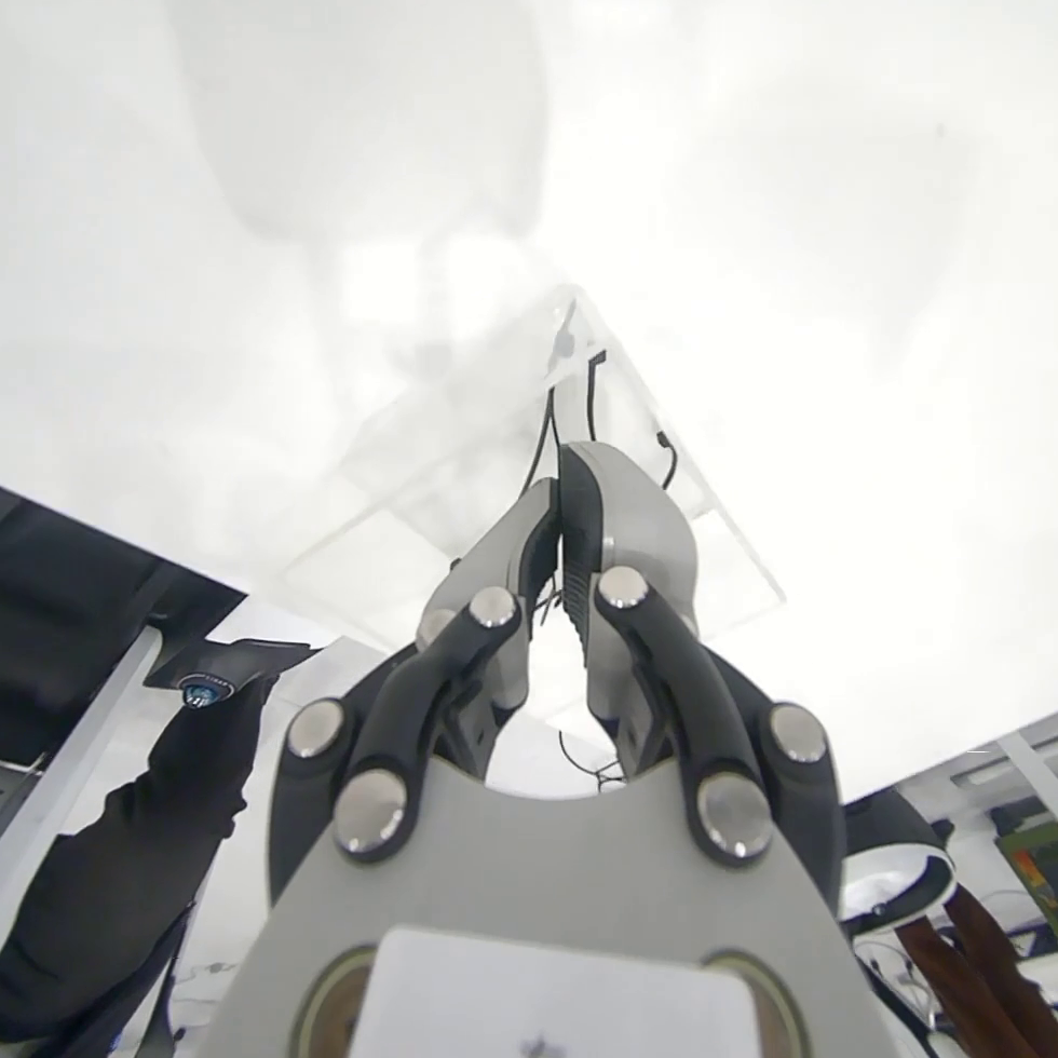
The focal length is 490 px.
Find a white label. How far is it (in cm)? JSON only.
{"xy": [448, 1004], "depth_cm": 4.2}
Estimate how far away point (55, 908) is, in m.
0.582
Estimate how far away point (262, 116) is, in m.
0.097
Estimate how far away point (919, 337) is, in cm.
13.5
